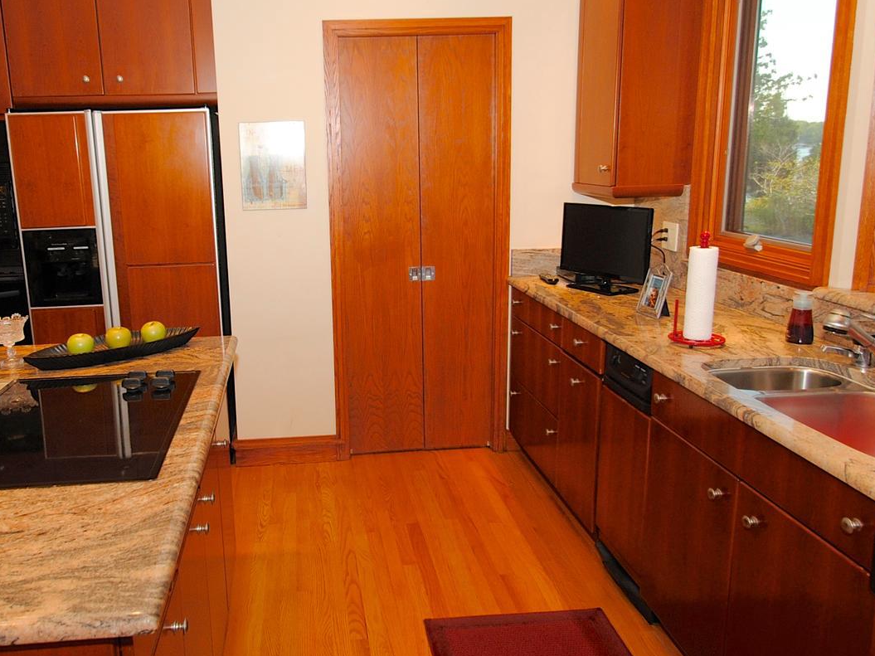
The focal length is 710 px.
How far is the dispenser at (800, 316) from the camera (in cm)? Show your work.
Edges: (803, 293), (799, 344)
Physical size: about 15.5 cm
Size in pixels = sqrt((803 - 799)^2 + (344 - 293)^2) = 51 px
Distance = focal length * physical size / size in pixels = 710 * 15.5 / 51 = 215.8 cm
